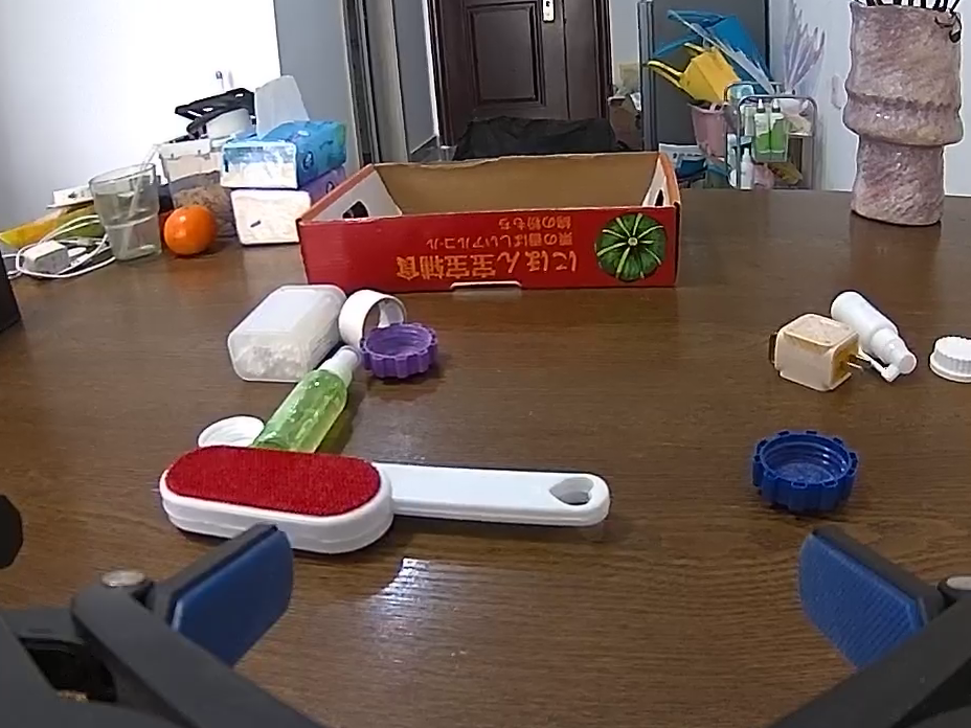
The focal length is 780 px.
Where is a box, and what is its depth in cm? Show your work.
Position in the image: (514, 220)
Edge pixels: (298, 226), (678, 219)
Apparent size = √((678 − 298)² + (226 − 219)²) = 380 px
Real size ≈ 32.0 cm
Distance = focal length × real size ÷ apparent size = 780 × 32.0 ÷ 380 = 65.7 cm
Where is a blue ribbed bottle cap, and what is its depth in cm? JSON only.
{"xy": [798, 470], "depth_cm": 37.2}
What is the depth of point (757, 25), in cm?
303.0
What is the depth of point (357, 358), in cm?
51.3
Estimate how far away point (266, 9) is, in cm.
274.5
